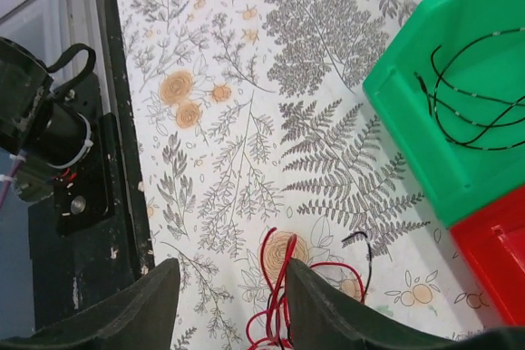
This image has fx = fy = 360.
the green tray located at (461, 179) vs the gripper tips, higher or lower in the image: higher
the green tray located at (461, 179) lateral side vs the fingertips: right
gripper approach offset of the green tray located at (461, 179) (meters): 0.068
